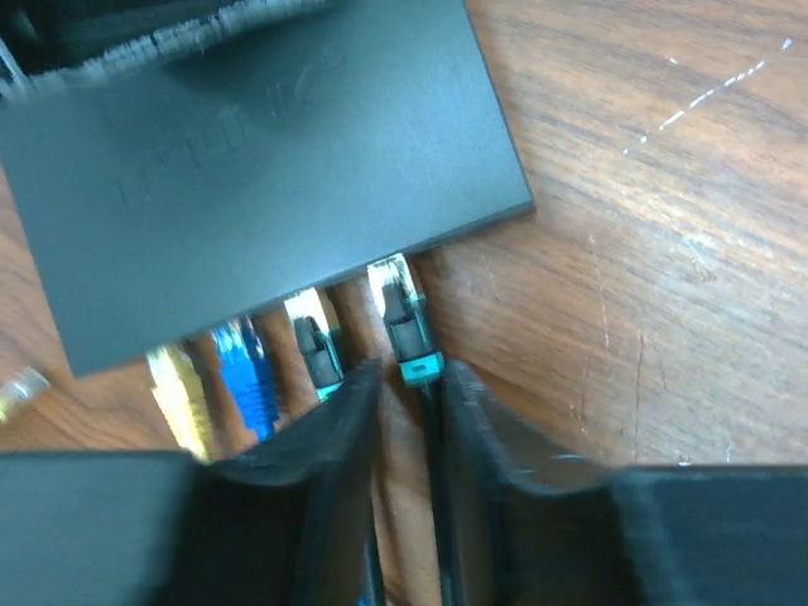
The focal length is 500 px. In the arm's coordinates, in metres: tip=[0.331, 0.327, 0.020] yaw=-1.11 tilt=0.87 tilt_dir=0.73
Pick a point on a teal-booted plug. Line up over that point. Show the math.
Teal-booted plug: at (402, 314)
Spot straight below the gripper: (409, 370)
Error right in the picture ≈ 0.003 m
Error up in the picture ≈ 0.017 m
Picture right, in the arm's axes = (cos(yaw), sin(yaw)) = (cos(-1.11), sin(-1.11)) = (0.445, -0.896)
Picture up, in the arm's axes = (-sin(yaw), cos(yaw)) = (0.896, 0.445)
Move = error right × picture right + error up × picture up = 0.003 × (0.445, -0.896) + 0.017 × (0.896, 0.445) = (0.017, 0.005) m
Goal = tip + move = (0.331, 0.327) + (0.017, 0.005) = (0.348, 0.332) m
Length of the move = √(0.017² + 0.005²) = 0.018 m
Lined up before the move (within 0.02 m)? 0.018 < 0.02, so yes
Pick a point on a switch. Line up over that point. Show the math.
Switch: at (254, 152)
Spot straight below the gripper: (409, 370)
Error right in the picture ≈ -0.036 m
Error up in the picture ≈ 0.062 m
Picture right, in the arm's axes = (cos(yaw), sin(yaw)) = (cos(-1.11), sin(-1.11)) = (0.445, -0.896)
Picture up, in the arm's axes = (-sin(yaw), cos(yaw)) = (0.896, 0.445)
Move = error right × picture right + error up × picture up = -0.036 × (0.445, -0.896) + 0.062 × (0.896, 0.445) = (0.040, 0.060) m
Goal = tip + move = (0.331, 0.327) + (0.040, 0.060) = (0.371, 0.387) m
Length of the move = √(0.040² + 0.060²) = 0.072 m
Lined up before the move (within 0.02 m)? 0.072 ≥ 0.02, so no
